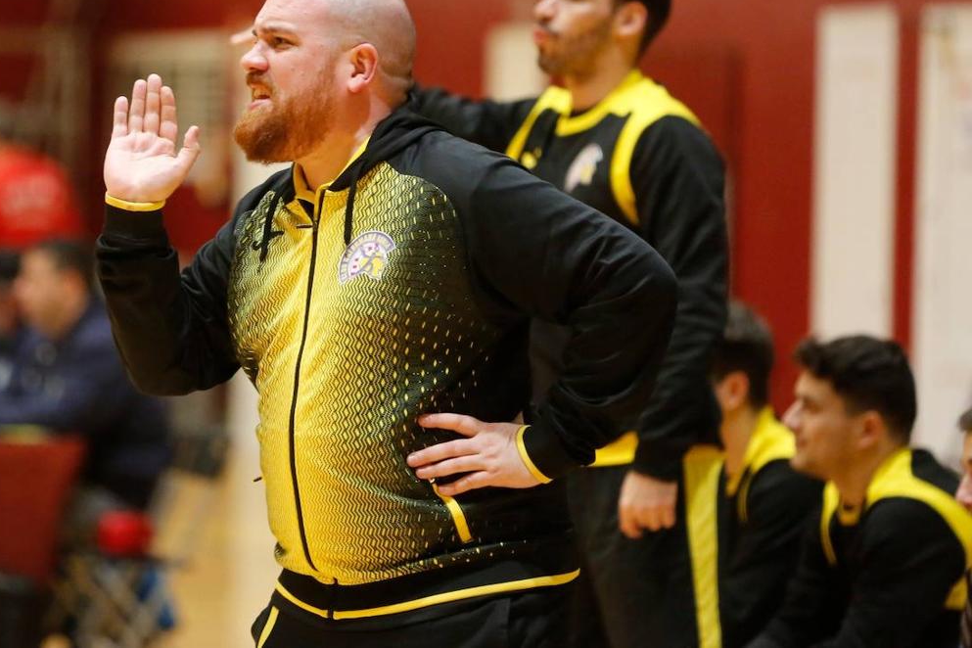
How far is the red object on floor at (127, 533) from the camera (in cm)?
1265.6
